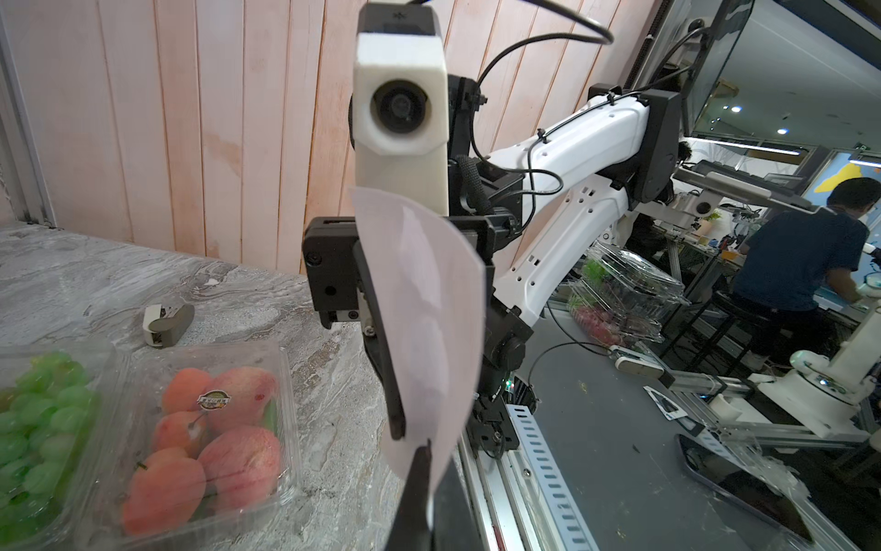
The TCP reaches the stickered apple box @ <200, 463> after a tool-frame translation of 18.2 centimetres left, 14.0 centimetres down and 9.3 centimetres forward.
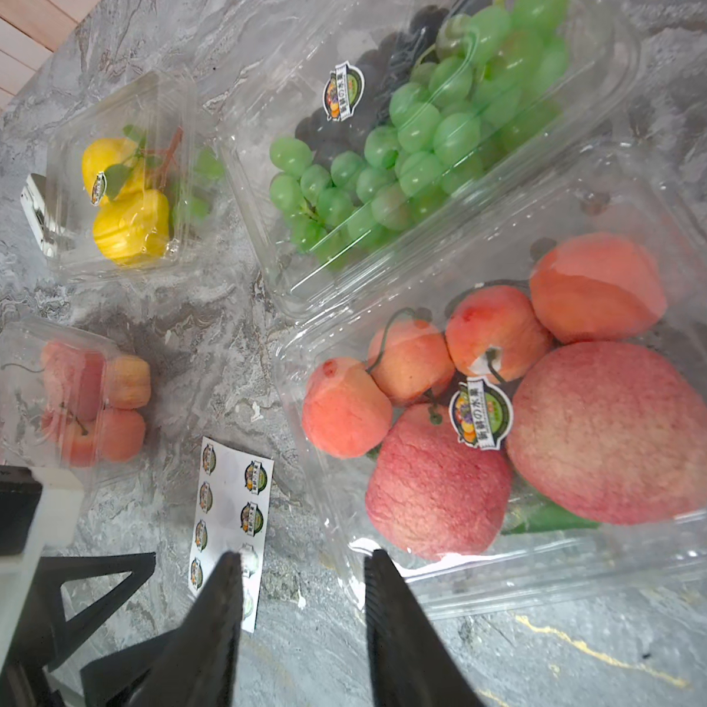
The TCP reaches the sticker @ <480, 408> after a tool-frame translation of 6.3 centimetres right, 0.5 centimetres up and 5.8 centimetres forward.
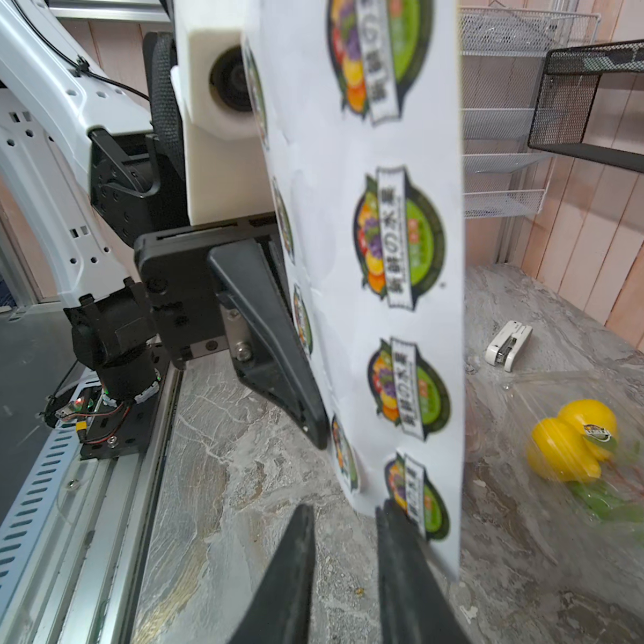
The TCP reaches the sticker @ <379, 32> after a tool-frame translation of 0.4 centimetres right, 9.9 centimetres up and 0.3 centimetres forward.
